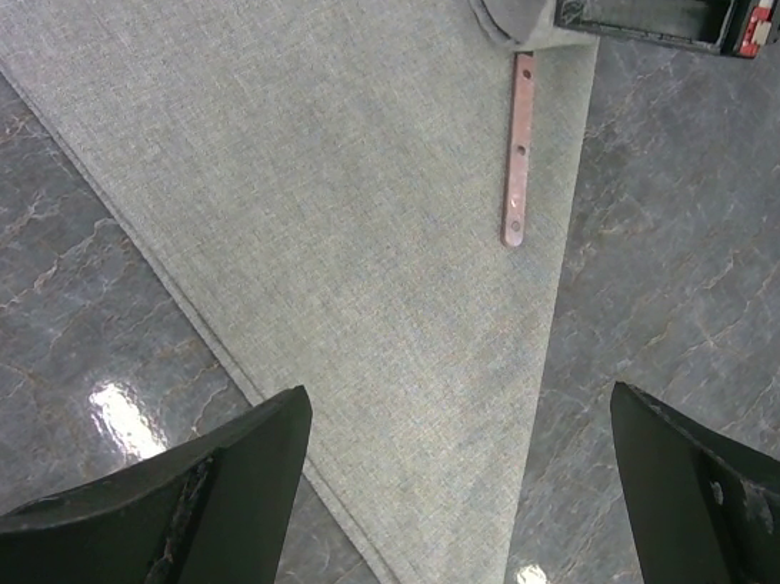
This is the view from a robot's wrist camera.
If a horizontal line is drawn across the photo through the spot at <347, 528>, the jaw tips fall above it.
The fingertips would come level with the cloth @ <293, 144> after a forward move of 17.7 cm.
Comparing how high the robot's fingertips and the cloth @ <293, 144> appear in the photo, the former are lower.
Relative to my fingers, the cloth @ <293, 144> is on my left.
